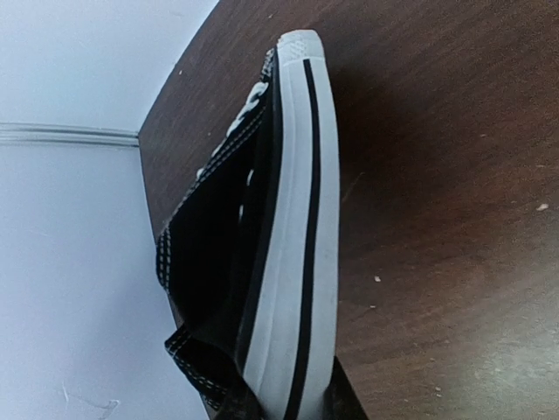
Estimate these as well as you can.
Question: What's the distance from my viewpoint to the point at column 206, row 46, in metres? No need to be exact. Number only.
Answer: 0.35

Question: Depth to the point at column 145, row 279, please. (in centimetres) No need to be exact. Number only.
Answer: 49

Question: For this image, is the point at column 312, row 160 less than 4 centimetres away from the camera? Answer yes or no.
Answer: no

